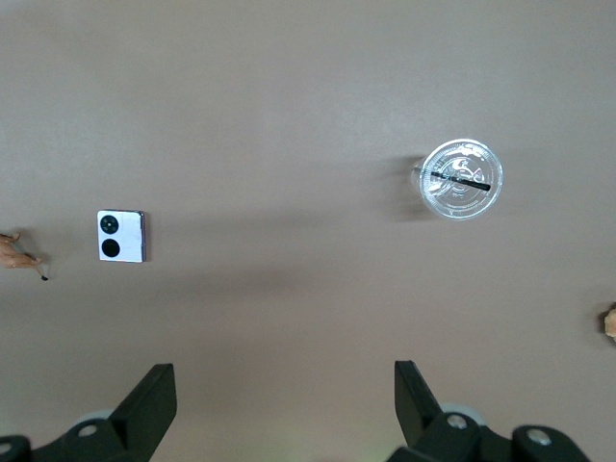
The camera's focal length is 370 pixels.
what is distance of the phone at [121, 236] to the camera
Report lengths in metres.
Its depth is about 0.614 m.

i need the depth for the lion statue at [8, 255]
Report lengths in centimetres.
Around 61.4 cm.

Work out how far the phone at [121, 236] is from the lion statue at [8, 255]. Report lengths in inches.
Estimated: 7.6 in.

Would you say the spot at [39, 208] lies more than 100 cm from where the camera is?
No.

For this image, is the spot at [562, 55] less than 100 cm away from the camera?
Yes.

